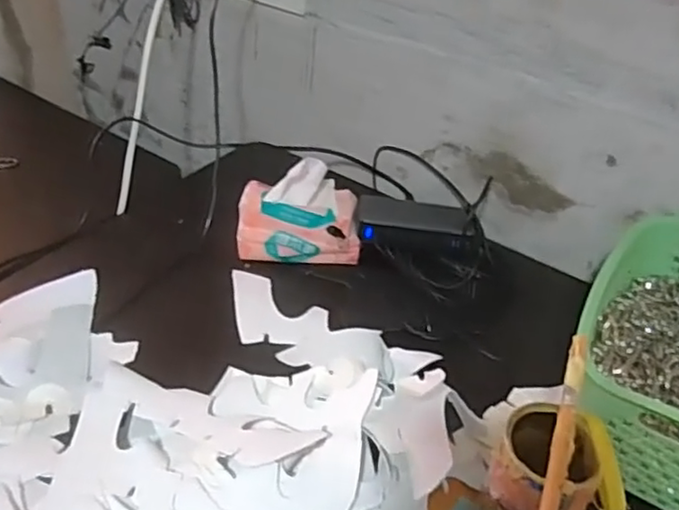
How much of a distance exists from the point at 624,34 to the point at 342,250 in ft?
1.126

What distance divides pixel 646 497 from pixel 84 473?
0.432 meters

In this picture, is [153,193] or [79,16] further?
[79,16]

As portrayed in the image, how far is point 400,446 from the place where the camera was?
1.644ft

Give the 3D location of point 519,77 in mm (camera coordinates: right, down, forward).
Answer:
(185, -182, 659)

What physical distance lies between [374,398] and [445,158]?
34.2 centimetres

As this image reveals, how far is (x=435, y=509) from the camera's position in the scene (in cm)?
49.1

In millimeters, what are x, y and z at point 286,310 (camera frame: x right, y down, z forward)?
(-55, 56, 656)

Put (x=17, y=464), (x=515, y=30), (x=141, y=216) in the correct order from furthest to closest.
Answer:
(x=141, y=216), (x=515, y=30), (x=17, y=464)

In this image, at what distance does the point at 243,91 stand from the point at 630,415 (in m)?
0.645

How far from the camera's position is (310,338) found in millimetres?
613

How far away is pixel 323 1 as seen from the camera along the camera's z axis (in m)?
0.750

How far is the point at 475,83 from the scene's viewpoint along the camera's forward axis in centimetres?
69.5

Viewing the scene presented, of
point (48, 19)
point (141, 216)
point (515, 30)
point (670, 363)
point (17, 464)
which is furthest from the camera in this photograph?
point (48, 19)

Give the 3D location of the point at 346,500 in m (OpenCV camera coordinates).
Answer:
(0.005, 0.179, 0.468)

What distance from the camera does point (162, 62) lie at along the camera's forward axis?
0.960 metres

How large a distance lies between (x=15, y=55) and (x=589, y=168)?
901 mm

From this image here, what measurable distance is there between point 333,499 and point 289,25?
567 millimetres

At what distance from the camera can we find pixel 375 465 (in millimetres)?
522

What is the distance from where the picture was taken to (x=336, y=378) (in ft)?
1.798

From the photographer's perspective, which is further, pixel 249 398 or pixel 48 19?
pixel 48 19

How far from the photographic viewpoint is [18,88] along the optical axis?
1088 millimetres

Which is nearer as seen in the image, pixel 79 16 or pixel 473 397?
pixel 473 397
